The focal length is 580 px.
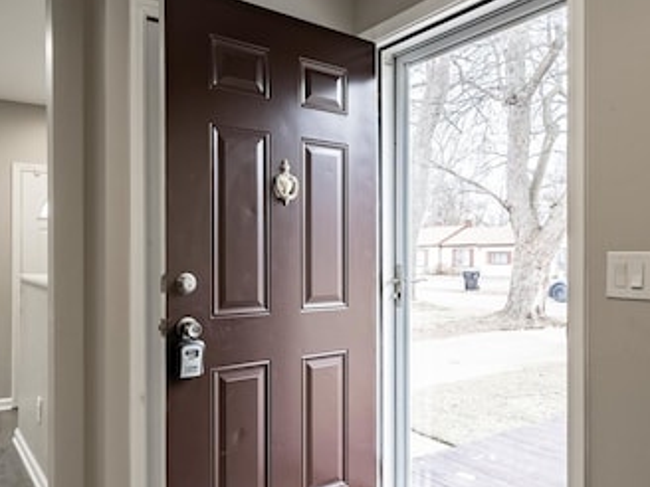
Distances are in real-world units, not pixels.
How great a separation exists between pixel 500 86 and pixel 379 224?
74cm

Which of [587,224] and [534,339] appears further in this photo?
[534,339]

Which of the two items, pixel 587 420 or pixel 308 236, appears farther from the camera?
pixel 308 236

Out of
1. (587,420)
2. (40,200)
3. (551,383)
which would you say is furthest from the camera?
(40,200)

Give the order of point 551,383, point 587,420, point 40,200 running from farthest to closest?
1. point 40,200
2. point 551,383
3. point 587,420

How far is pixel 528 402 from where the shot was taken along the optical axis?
213 cm

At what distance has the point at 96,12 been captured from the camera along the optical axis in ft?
6.77

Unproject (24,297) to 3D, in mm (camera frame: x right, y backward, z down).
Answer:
(-1851, -3664, 344)

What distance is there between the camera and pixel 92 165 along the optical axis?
210 cm

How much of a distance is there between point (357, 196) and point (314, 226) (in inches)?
9.8

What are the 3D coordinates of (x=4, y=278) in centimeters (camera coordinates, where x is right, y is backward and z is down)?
(-245, -456, 27)

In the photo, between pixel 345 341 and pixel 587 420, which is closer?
pixel 587 420

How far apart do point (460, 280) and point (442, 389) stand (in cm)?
51

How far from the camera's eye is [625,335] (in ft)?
5.01

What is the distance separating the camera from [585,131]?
1.63 metres

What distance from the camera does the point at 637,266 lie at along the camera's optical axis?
4.91 ft

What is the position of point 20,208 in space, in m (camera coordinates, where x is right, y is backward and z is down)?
(-2.34, -4.61, -0.26)

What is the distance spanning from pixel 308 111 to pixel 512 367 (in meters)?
1.25

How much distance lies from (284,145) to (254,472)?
1.18 metres

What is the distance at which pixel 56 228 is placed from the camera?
2.10 metres

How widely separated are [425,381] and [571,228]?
44.2 inches

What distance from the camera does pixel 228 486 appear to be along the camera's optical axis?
78.3 inches

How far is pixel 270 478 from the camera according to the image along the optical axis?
2.08 m
